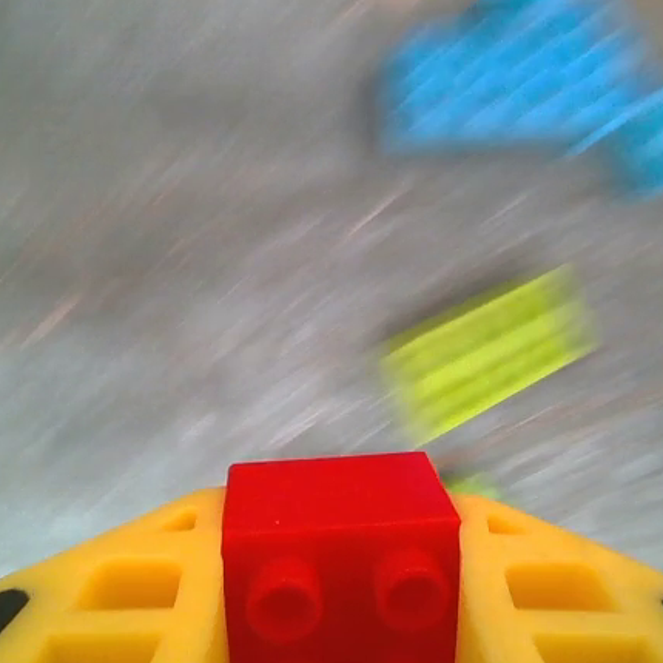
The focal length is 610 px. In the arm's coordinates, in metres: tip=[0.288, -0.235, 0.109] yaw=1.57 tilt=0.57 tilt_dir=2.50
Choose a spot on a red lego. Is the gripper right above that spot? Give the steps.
Red lego: pixel (338, 546)
Going straight down, the gripper lands at: (229, 416)
Offset right in the image ≈ -0.010 m (measured parallel to the ground, though from here the point appears right of the landing spot)
Offset up in the image ≈ 0.009 m (measured parallel to the ground, though from here the point appears below the landing spot)
Image right, in the arm's axes = (cos(yaw), sin(yaw)) = (cos(1.57), sin(1.57)) = (0.001, 1.000)
Image up, in the arm's axes = (-sin(yaw), cos(yaw)) = (-1.000, 0.001)
Move = offset right · image right + offset up · image up = -0.010 · (0.001, 1.000) + 0.009 · (-1.000, 0.001) = (-0.009, -0.010) m
New position = tip + move = (0.288, -0.235) + (-0.009, -0.010) = (0.279, -0.245) m
Length of the move = √((-0.009)² + (-0.010)²) = 0.013 m
Lined up (within 0.02 m)? 0.013 < 0.02, so yes
